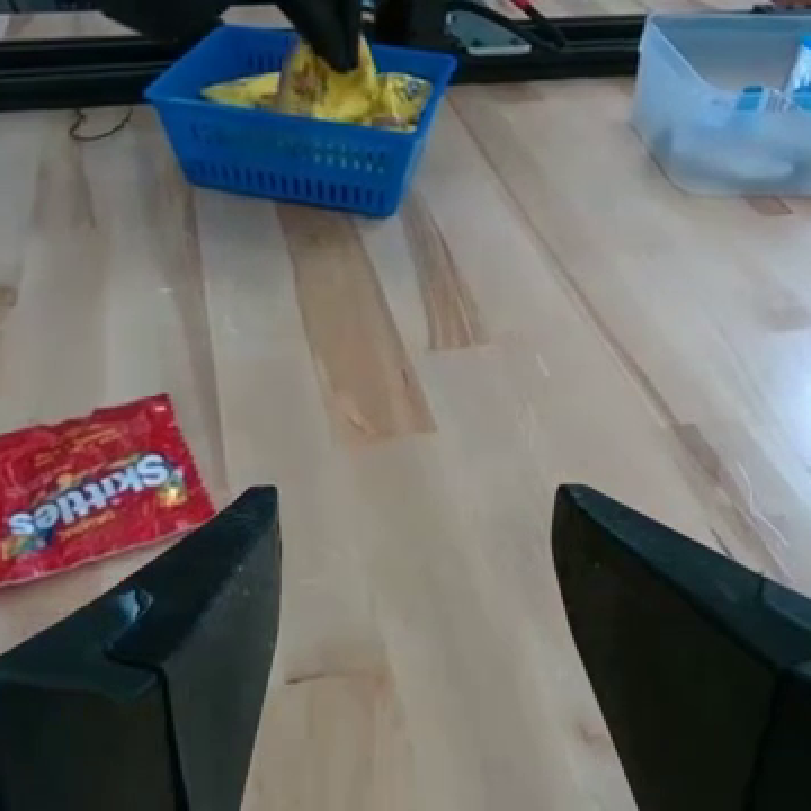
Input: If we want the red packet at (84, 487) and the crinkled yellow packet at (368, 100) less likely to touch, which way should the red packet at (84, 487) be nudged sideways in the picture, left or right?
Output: left
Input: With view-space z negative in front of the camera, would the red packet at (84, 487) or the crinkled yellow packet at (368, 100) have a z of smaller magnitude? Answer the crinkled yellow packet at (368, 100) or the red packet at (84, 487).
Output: the red packet
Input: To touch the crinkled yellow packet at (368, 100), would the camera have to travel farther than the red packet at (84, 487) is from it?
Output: yes
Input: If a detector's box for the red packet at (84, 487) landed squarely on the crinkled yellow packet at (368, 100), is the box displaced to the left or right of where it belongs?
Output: right
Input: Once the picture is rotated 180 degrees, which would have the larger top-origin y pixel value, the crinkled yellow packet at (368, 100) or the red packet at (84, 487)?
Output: the crinkled yellow packet
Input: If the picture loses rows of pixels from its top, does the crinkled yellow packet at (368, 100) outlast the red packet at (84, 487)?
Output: no
